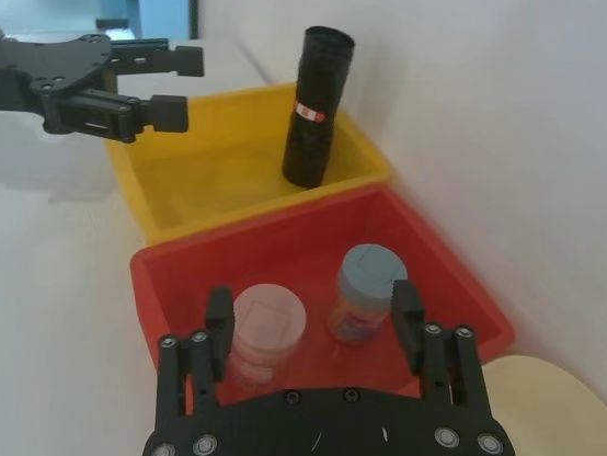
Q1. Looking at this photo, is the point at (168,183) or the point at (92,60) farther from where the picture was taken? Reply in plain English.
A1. Farther: the point at (168,183)

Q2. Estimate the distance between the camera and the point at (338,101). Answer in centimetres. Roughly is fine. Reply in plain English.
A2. The camera is 40 cm from the point at (338,101).

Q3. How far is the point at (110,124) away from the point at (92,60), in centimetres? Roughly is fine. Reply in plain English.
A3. 6 cm or so.

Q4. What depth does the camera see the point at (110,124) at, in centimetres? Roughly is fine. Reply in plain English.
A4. I'd say 21 cm.

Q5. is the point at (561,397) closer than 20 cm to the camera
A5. No.

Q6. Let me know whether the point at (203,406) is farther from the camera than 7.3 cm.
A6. Yes.

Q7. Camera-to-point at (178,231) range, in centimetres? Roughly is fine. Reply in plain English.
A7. That's 33 cm.

